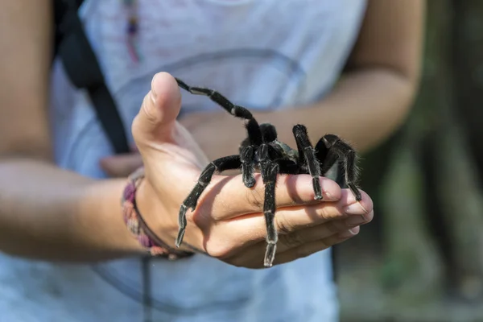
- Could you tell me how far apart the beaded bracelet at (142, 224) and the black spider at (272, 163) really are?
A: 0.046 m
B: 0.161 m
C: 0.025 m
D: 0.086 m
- D
